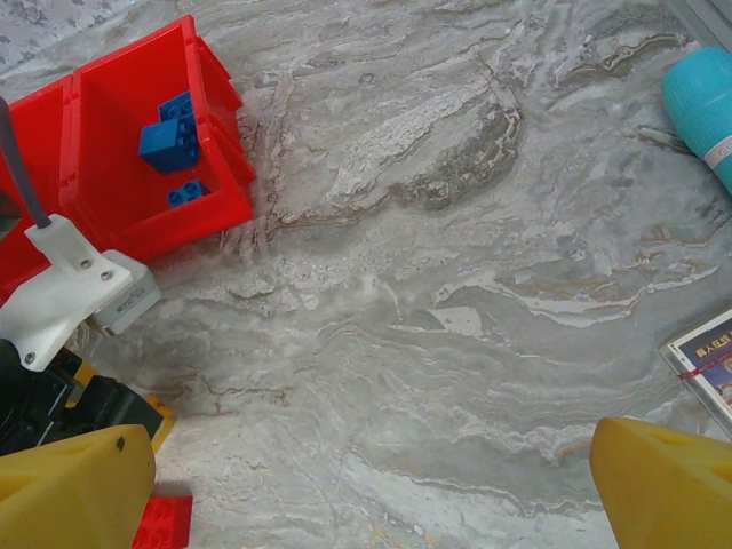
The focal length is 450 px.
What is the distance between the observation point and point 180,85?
414 mm

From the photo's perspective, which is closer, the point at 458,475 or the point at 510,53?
the point at 458,475

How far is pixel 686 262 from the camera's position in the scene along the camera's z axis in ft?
0.884

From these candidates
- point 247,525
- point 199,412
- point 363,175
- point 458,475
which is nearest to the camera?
point 458,475

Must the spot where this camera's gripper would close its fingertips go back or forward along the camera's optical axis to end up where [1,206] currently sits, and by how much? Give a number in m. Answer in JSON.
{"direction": "forward", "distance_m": 0.094}

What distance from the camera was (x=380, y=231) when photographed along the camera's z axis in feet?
1.106

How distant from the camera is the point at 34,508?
6.3 centimetres

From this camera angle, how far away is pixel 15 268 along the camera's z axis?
1.289 feet

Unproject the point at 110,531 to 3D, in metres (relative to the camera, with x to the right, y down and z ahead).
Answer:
(-0.047, 0.046, 0.080)

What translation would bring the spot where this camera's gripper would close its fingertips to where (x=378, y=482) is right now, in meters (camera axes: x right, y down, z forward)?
(0.005, 0.093, 0.183)

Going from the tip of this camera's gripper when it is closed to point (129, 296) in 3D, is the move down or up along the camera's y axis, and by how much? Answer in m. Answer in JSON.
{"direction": "up", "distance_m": 0.023}

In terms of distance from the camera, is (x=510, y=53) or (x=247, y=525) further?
(x=510, y=53)

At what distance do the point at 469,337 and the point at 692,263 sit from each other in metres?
0.141

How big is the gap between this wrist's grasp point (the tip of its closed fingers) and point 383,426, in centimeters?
20.4

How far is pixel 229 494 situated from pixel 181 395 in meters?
0.083

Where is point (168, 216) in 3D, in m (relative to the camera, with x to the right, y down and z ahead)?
(-0.152, -0.045, 0.340)

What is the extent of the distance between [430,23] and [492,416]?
33.6 cm

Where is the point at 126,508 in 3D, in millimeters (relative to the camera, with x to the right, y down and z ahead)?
(-46, 45, 85)

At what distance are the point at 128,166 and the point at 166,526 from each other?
0.973 ft

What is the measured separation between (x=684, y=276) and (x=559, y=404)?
0.357ft

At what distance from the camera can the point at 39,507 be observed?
2.51 inches

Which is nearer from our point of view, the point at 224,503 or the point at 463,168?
the point at 224,503

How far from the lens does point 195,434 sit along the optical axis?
0.323m

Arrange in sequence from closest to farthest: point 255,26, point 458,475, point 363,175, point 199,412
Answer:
point 458,475, point 199,412, point 363,175, point 255,26

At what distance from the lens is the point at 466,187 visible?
330 millimetres

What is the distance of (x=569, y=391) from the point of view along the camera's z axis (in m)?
0.264

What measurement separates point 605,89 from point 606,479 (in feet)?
1.054
